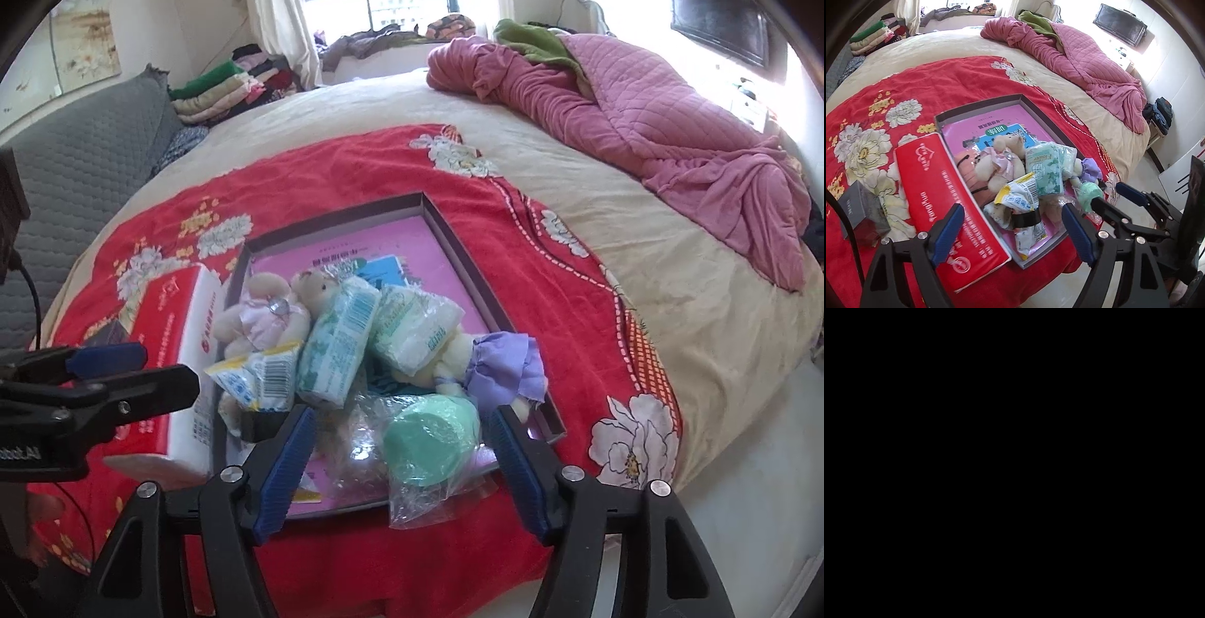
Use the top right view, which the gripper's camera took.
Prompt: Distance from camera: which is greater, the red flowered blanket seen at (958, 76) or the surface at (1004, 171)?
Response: The red flowered blanket seen at (958, 76) is further away.

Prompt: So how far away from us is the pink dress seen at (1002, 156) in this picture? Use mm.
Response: I'd estimate 188 millimeters.

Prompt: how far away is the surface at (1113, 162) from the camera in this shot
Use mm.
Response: The depth is 344 millimeters.

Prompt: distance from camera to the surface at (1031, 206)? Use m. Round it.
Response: Approximately 0.17 meters.

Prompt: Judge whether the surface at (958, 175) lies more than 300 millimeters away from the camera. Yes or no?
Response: No.

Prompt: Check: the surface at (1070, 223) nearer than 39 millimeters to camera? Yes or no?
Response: No.

